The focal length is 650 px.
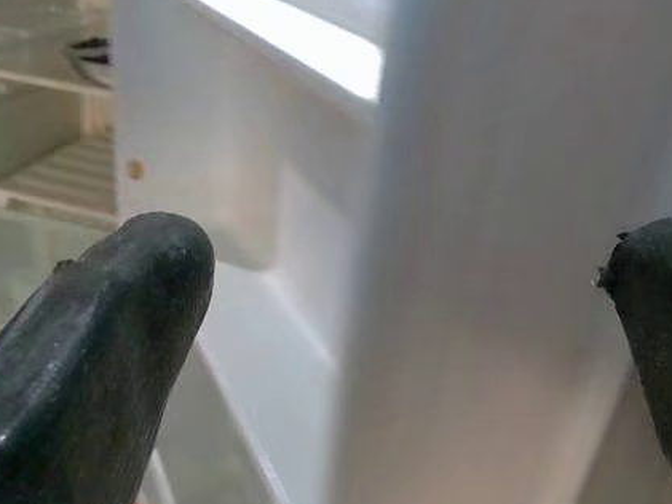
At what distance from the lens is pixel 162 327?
0.084m

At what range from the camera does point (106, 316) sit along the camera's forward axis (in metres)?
0.069

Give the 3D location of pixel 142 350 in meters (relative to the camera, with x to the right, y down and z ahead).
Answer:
(-0.023, 0.012, 0.078)

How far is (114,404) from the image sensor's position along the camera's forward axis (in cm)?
7.1

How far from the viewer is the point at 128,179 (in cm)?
50.3

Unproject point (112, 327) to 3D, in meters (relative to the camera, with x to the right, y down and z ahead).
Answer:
(-0.023, 0.008, 0.069)

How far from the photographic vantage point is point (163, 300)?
84mm

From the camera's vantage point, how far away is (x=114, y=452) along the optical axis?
0.072 metres

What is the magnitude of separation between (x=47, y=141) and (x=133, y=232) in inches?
38.07

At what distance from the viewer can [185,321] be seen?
3.70 inches

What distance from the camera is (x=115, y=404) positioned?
2.80 inches

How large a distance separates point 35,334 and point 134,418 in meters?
0.018

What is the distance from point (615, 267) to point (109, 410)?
78 mm

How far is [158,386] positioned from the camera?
88 mm

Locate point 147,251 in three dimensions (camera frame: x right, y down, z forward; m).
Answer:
(-0.024, 0.000, 0.085)

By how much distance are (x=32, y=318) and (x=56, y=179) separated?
882mm
